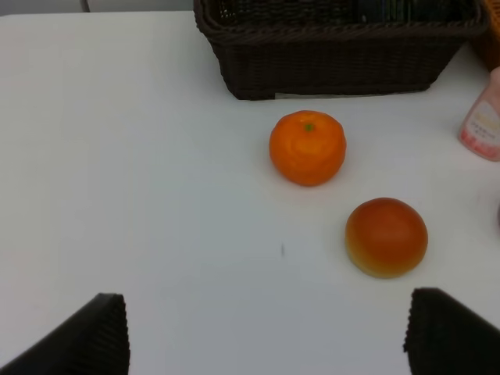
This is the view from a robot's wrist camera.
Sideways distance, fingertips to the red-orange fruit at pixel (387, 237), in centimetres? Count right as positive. 9.7
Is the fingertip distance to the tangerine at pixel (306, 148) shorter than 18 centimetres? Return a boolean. false
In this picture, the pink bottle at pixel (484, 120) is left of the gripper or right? right
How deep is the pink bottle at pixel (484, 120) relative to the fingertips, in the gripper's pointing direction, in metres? 0.316
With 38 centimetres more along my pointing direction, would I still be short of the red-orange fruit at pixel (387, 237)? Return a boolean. false
